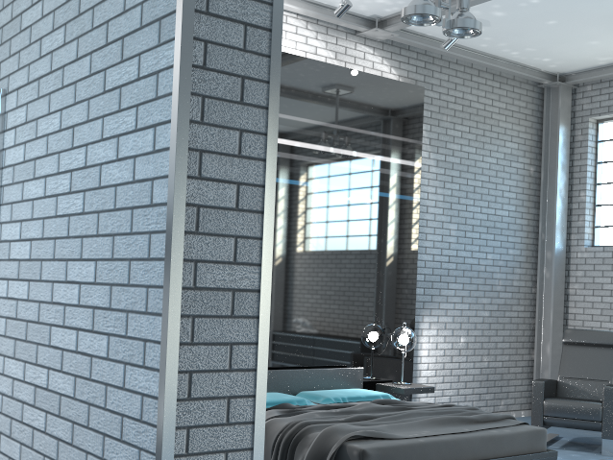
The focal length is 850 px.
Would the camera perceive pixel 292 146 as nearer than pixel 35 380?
No

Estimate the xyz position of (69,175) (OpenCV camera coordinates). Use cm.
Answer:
(-76, -18, 279)

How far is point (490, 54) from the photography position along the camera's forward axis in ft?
30.3

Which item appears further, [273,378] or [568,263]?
[568,263]

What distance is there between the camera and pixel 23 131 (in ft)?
10.5

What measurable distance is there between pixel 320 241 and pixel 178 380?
577 cm

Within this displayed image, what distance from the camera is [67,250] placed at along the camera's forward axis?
276cm

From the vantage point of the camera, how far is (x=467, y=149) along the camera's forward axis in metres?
9.33

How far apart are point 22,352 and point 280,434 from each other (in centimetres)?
299

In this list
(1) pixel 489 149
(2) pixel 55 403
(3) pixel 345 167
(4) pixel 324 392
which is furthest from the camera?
(1) pixel 489 149

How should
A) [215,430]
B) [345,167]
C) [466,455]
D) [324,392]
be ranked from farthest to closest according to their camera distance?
[345,167], [324,392], [466,455], [215,430]

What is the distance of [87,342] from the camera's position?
258 cm

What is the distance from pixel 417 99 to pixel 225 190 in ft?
21.9

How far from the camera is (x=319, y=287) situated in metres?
7.89

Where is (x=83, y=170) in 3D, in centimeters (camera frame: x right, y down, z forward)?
(-70, -19, 270)

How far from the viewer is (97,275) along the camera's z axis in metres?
2.56

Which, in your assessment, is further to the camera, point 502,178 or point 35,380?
point 502,178

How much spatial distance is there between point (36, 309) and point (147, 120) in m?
0.98

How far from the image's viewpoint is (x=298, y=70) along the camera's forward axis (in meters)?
7.83

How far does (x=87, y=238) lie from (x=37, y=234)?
0.45m

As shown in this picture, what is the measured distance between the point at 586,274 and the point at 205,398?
8.23 meters

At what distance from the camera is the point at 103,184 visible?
8.42 feet

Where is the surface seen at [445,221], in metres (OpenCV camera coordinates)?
(1.49, -0.09, 9.11)
